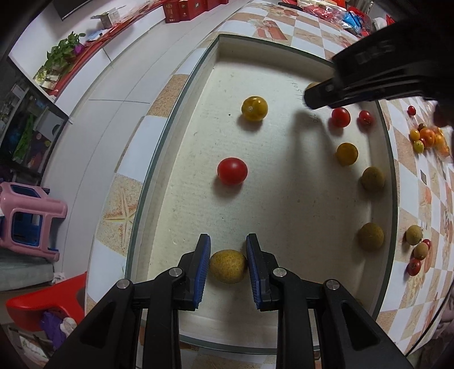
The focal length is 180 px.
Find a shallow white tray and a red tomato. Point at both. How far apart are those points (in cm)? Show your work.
Shallow white tray: at (216, 74), depth ≈ 16.4 cm
Red tomato: at (232, 171), depth ≈ 12.0 cm
Gap in the image plane ≈ 12.0 cm
Depth gap = 16.4 − 12.0 = 4.4 cm
Straight-line distance = √(gap in the image plane² + depth gap²) = √(12.0² + 4.4²) = 12.8 cm
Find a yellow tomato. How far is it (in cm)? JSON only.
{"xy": [254, 108], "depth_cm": 13.3}
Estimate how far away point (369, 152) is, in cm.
15.0
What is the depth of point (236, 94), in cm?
15.6
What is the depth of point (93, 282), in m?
0.117
